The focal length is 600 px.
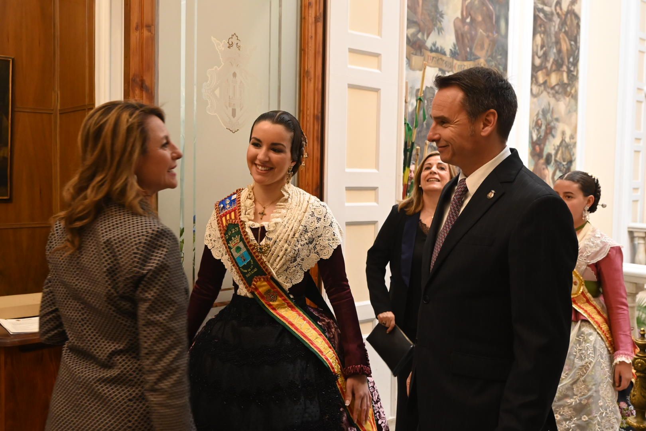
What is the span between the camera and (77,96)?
3465 millimetres

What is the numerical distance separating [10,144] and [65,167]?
0.40 meters

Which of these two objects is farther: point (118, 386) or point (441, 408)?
point (441, 408)

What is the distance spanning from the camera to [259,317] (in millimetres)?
2465

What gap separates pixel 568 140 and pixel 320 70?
4.53m

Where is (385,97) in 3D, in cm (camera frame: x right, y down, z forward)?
(45, -84, 430)

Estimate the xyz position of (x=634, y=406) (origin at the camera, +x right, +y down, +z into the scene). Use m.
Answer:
(1.24, 0.76, 2.39)

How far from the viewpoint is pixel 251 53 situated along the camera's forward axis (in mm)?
3688

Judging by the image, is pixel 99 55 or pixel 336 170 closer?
pixel 99 55

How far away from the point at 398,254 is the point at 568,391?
3.81 ft

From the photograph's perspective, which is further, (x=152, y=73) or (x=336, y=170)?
(x=336, y=170)

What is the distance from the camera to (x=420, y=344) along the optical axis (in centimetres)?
194

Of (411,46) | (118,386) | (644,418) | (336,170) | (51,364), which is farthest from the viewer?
(411,46)

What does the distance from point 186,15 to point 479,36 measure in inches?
139

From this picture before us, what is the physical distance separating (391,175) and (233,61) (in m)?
1.44

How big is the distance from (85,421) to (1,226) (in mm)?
2688

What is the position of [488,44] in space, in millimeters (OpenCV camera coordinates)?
(1654, -1702, 6016)

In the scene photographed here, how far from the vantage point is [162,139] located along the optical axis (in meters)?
1.66

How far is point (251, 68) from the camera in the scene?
12.1 feet

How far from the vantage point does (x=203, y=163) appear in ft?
11.4

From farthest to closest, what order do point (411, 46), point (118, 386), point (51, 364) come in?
point (411, 46) → point (51, 364) → point (118, 386)

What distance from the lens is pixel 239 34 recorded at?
11.8ft

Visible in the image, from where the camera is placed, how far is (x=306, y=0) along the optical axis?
3.82 m
